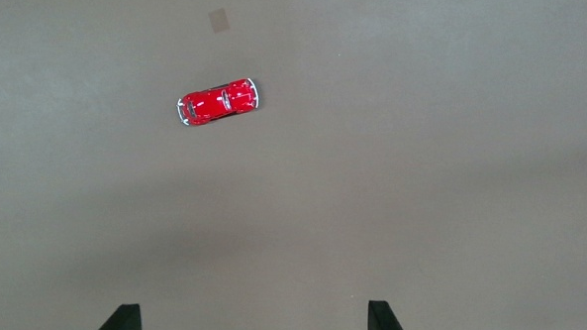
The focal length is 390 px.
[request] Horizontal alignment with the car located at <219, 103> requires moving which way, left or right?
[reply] left
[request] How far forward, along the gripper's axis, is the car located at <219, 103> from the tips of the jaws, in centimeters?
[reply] 39.8 centimeters
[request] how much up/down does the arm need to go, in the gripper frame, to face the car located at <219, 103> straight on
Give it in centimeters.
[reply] 11.6 centimeters up
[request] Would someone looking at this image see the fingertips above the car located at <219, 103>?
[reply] no
